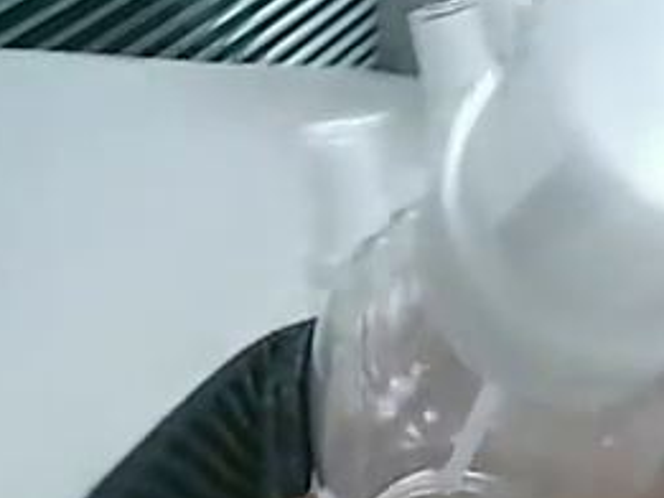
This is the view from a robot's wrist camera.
distance from camera to the spot at pixel (255, 298)? Round it. 47 cm
Of the spot at pixel (103, 176) and the spot at pixel (235, 341), which has the smaller depth? The spot at pixel (235, 341)
Which is nearer in depth, the spot at pixel (362, 349) or the spot at pixel (36, 115)? The spot at pixel (362, 349)
In this image, is the spot at pixel (105, 453) over 20 cm away from the camera? Reply YES or NO. YES
